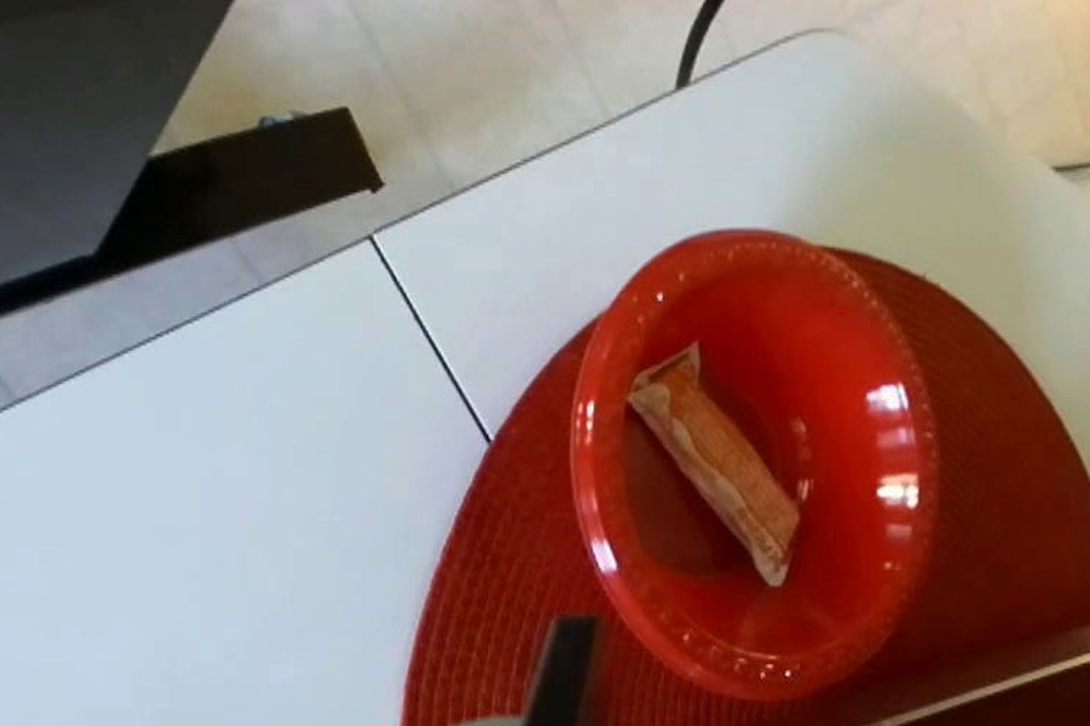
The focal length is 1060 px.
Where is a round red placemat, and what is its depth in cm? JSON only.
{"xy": [1015, 582], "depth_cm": 47.2}
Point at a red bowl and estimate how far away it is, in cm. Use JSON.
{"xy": [747, 293], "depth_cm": 34.2}
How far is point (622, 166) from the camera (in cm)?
35.8
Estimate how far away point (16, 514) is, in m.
0.255
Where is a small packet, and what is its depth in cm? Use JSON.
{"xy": [702, 438], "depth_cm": 35.3}
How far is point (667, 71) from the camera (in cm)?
121.7
